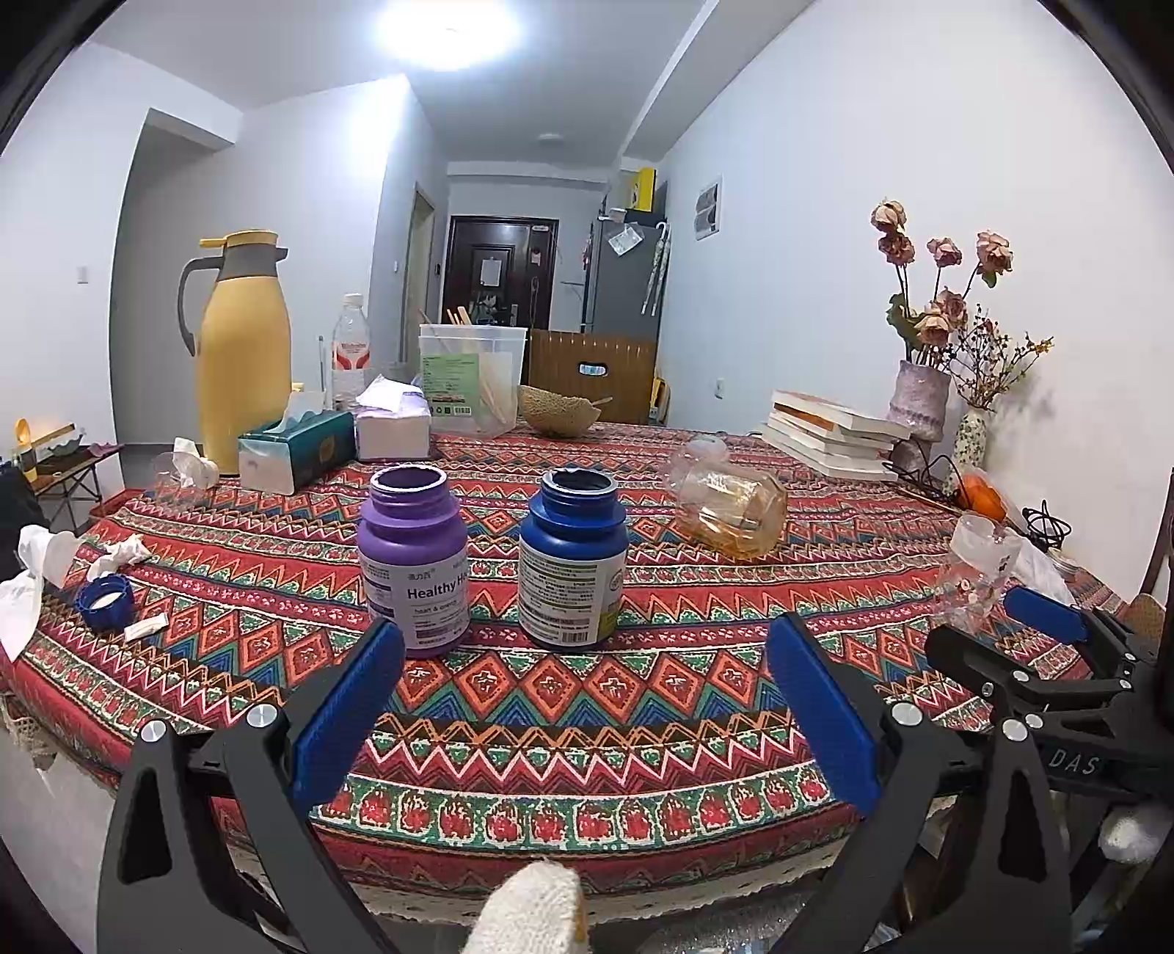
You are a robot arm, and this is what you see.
If the gripper ignored the item closer to the image's top edge, which of the vase at pixel 923,389 or the blue bottle at pixel 572,551 would it pick?

the blue bottle

If a box is put right beside the yellow jug at pixel 242,349 on its left-hand side in the picture, is it horizontally closer to the vase at pixel 923,389 than the yellow jug at pixel 242,349 is?

no

Passing an item from the spot of the vase at pixel 923,389 to the spot of the yellow jug at pixel 242,349, which image direction does it move: right or left?

left

